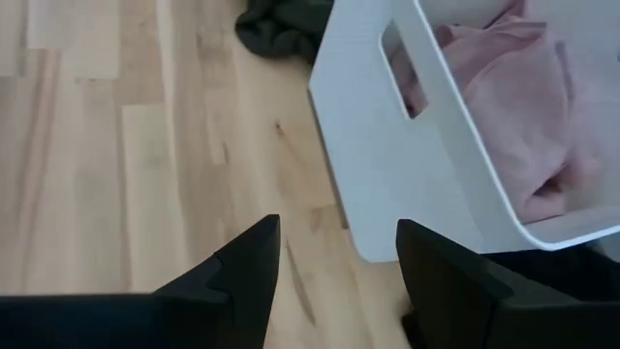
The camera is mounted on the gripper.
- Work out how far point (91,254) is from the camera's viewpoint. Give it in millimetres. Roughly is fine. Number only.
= 284
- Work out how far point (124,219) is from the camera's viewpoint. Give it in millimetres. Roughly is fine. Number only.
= 304
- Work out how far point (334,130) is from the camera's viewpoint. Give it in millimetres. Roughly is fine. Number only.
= 360
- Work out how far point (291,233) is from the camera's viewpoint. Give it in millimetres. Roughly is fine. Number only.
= 349
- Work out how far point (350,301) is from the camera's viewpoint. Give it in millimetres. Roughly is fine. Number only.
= 341
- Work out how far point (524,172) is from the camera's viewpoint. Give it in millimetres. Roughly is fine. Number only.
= 284
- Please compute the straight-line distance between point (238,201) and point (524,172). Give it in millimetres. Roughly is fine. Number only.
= 283
